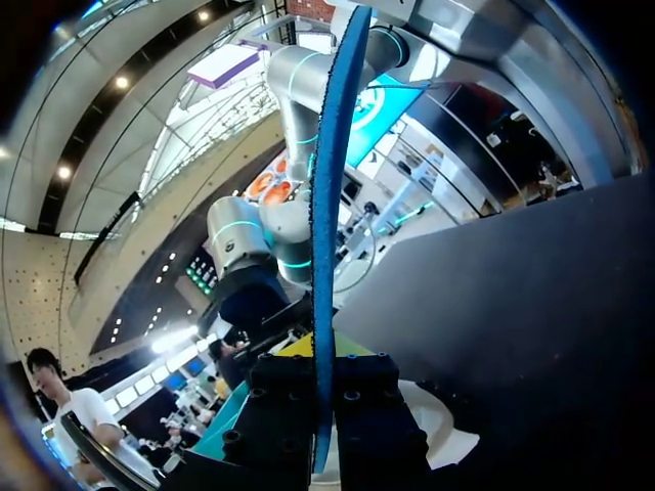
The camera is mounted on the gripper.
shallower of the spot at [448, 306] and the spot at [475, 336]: The spot at [475, 336]
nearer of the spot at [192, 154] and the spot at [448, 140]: The spot at [448, 140]
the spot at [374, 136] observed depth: 1.2 meters
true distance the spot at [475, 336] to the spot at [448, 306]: 0.1 meters
